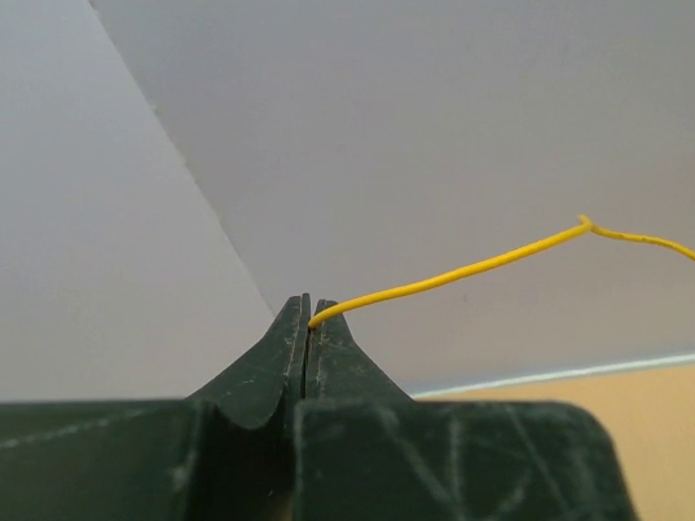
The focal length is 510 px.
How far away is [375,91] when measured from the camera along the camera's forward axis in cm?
40.3

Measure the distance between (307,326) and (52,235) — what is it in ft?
1.457

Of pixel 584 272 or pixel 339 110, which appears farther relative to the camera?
pixel 584 272

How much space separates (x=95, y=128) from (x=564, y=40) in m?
0.370

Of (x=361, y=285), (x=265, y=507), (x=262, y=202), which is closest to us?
(x=265, y=507)

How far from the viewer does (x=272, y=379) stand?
87 millimetres

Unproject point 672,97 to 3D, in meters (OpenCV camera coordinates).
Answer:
(0.245, -0.123, 0.382)

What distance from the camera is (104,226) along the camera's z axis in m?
0.459

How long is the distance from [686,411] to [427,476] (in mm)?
580

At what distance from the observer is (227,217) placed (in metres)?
0.497

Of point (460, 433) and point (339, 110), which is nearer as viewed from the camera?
point (460, 433)

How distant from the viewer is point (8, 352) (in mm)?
586

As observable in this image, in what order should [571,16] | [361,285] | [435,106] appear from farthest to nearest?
[361,285]
[435,106]
[571,16]

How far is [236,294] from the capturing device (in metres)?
0.525

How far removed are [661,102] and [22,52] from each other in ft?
1.602

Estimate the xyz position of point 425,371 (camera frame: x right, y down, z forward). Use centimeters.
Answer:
(9.2, 13.2, 60.6)

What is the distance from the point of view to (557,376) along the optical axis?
575mm

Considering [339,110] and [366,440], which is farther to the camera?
[339,110]

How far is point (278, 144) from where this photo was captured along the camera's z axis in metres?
0.441

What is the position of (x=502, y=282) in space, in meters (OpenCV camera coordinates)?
(0.155, 0.022, 0.511)

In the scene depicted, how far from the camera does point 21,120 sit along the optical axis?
402mm

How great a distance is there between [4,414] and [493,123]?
41.9 centimetres

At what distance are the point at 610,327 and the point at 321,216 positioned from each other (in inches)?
12.70
